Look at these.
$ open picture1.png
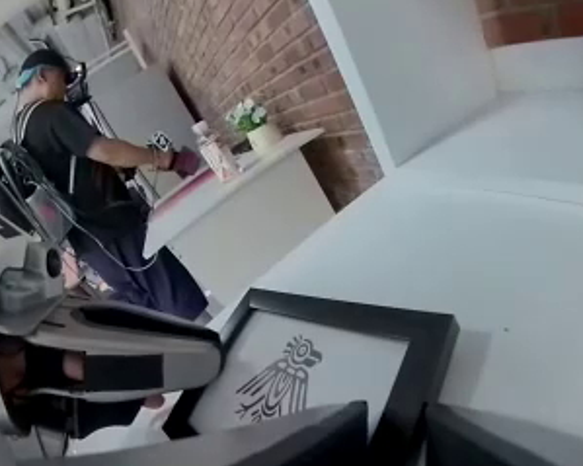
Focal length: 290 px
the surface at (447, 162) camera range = 238 mm.
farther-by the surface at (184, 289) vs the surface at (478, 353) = 1353 mm.
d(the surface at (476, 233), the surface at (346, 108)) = 719 mm.
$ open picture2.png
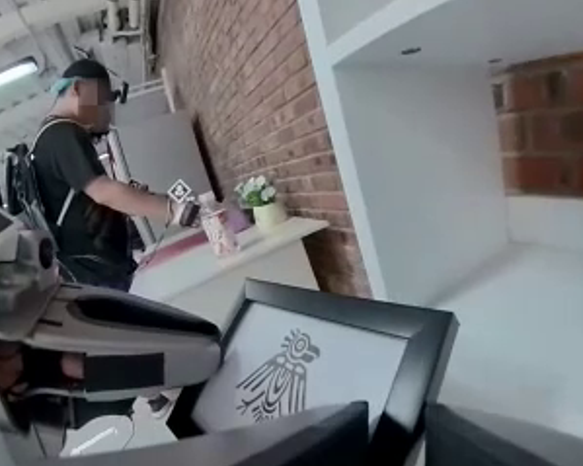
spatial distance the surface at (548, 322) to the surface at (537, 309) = 22 mm.
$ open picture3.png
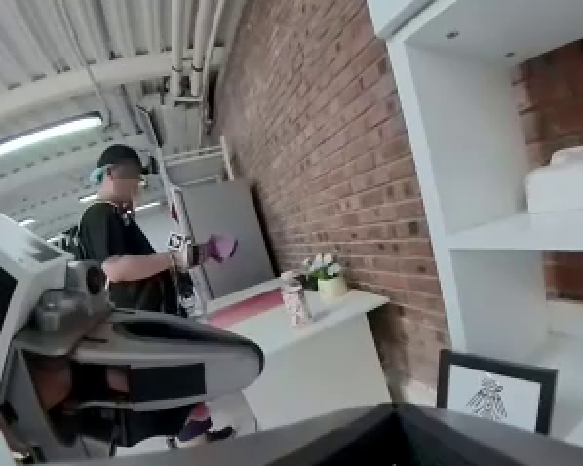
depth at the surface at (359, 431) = 79 mm.
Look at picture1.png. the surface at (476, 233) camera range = 168 mm.
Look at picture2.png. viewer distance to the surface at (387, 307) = 119 mm.
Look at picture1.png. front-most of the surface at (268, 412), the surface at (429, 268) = The surface at (268, 412).
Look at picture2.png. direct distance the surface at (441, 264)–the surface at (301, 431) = 243 mm.
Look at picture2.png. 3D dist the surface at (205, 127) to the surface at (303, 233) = 1492 mm.
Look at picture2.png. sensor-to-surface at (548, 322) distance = 172 mm.
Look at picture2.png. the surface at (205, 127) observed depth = 2041 mm.
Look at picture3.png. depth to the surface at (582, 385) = 228 mm.
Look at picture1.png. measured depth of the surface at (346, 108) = 795 mm.
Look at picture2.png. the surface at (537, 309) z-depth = 191 mm.
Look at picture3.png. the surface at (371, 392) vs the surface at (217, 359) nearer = The surface at (217, 359).
